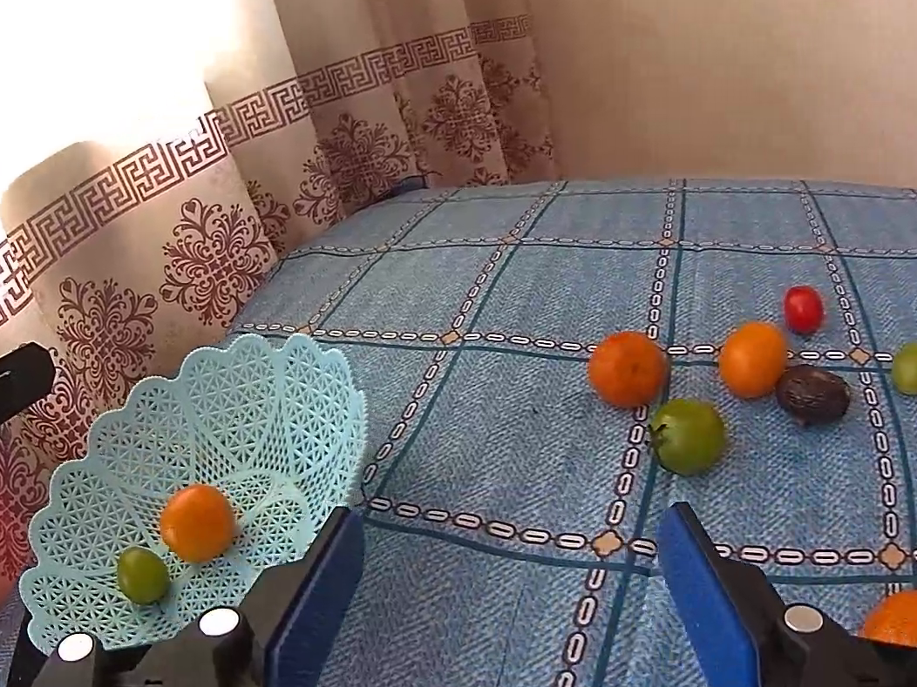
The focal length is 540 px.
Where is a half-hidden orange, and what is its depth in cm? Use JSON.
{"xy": [907, 618], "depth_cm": 12.6}
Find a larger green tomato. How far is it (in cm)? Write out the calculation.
Location: (689, 434)
Endpoints: (688, 398), (688, 476)
Span in the image = 476 − 398 = 78 px
True span ≈ 3.4 cm
Depth = focal length × true span / span in the image = 540 × 3.4 / 78 = 23.5 cm
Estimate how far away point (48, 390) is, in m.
0.13
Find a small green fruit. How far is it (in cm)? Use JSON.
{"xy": [915, 367], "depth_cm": 21.9}
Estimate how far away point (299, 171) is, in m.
0.53
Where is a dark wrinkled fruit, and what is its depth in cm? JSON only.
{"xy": [811, 394], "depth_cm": 21.7}
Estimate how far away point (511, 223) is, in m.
0.46
